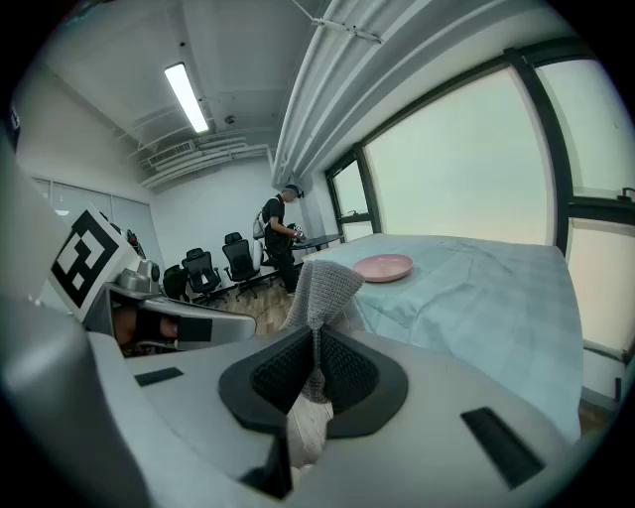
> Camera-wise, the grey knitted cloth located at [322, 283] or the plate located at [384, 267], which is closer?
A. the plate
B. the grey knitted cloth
B
